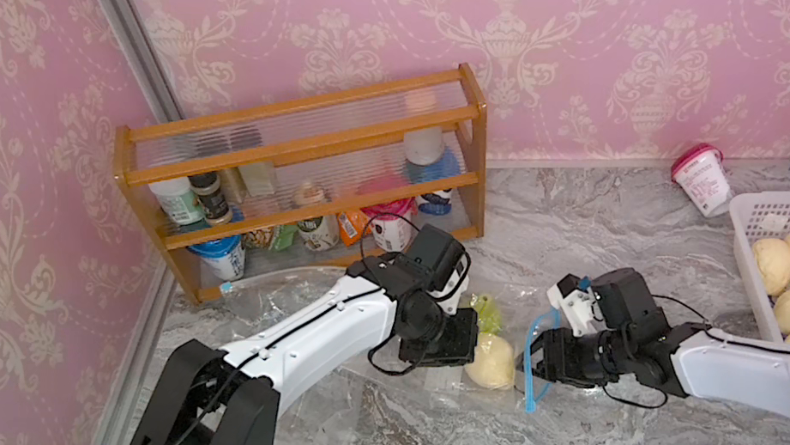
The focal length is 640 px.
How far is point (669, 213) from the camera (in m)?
1.161
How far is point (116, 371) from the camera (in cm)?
100.4
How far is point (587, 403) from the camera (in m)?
0.924
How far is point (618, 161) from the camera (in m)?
1.258
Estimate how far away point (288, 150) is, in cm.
85.2
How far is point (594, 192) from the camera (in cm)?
118.8
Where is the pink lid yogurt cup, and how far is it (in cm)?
(701, 171), 112.6 cm
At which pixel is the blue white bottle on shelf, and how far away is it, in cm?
(429, 158), 101.7 cm
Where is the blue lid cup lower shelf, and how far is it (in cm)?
(224, 259), 98.8 cm
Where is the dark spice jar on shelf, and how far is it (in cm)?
(209, 189), 89.1 cm
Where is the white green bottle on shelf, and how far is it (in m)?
(177, 197), 0.899 m
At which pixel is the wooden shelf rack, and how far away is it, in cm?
(238, 193), 95.4 cm
